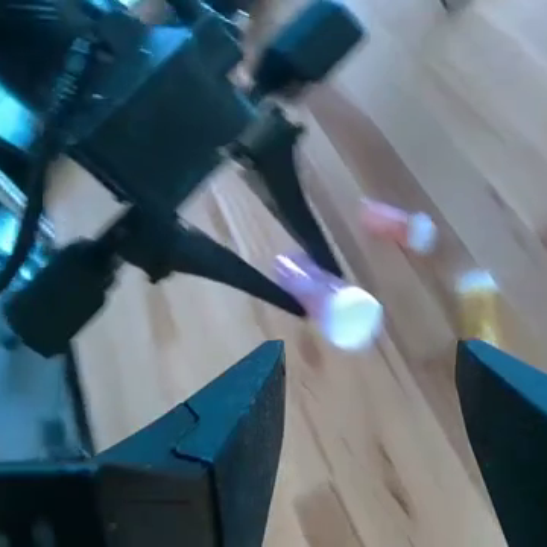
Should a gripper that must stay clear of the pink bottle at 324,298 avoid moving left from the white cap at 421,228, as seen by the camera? yes
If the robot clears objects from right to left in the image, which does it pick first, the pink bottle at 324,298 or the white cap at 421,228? the white cap
